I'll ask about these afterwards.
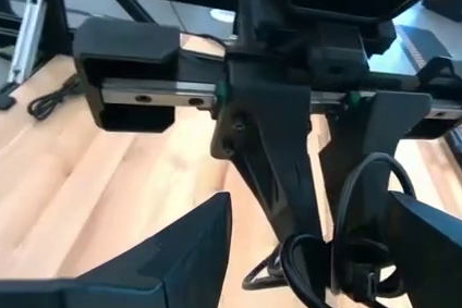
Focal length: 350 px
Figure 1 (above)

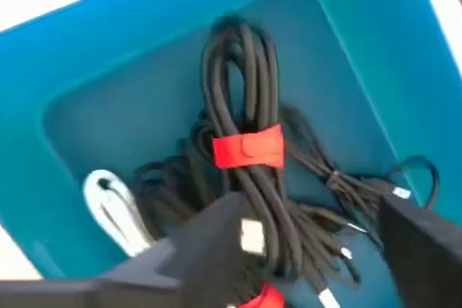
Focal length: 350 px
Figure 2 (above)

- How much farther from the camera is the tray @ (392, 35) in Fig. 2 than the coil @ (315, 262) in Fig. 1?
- 67 millimetres
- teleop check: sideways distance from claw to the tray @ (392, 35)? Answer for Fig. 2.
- 49 millimetres to the right
